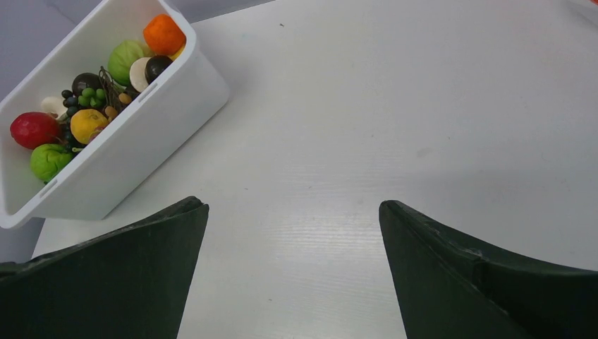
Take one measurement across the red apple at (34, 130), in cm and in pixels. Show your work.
Physical size ≈ 6.4 cm
Opposite edges: (30, 112), (39, 145)
Size in the image = √((39 − 30)² + (145 − 112)²) = 34 px
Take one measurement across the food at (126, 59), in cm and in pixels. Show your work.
Physical size ≈ 8.8 cm
Opposite edges: (113, 77), (140, 42)
Size in the image = √((140 − 113)² + (77 − 42)²) = 44 px
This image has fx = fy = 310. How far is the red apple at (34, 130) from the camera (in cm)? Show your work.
Distance from the camera = focal length × physical size / size in the image = 310 × 6.4 / 34 = 58.4 cm
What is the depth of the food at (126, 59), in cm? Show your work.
Distance from the camera = focal length × physical size / size in the image = 310 × 8.8 / 44 = 62.0 cm
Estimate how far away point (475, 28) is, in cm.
43.5
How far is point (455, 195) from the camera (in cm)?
37.5
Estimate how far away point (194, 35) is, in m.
0.435
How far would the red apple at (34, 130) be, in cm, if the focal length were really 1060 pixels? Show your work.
Distance from the camera = focal length × physical size / size in the image = 1060 × 6.4 / 34 = 199.5 cm
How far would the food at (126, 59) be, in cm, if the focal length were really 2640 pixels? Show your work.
Distance from the camera = focal length × physical size / size in the image = 2640 × 8.8 / 44 = 528.0 cm
